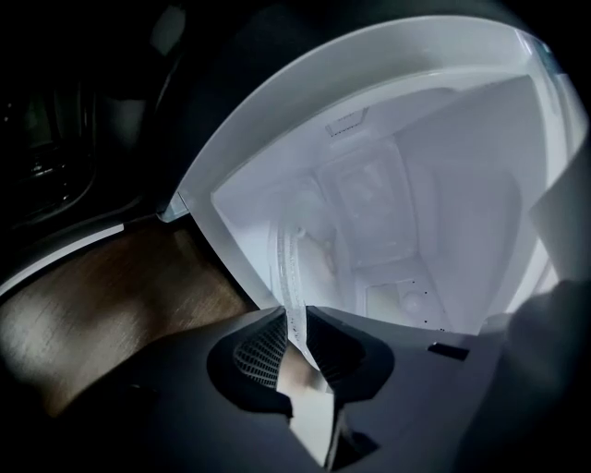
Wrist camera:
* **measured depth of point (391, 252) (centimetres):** 30.2
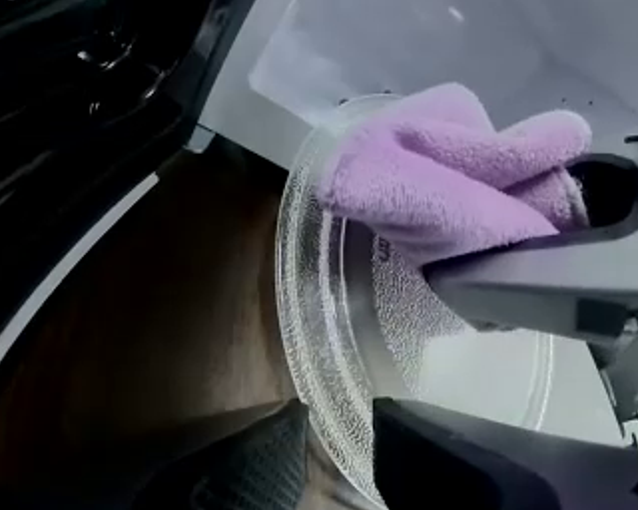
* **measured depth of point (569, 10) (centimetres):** 19.4
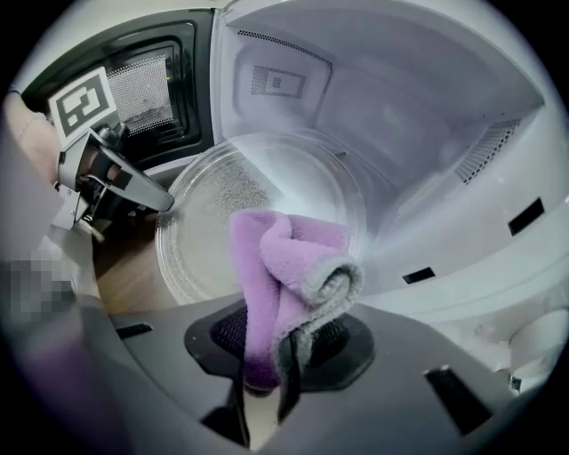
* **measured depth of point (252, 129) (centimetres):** 22.8
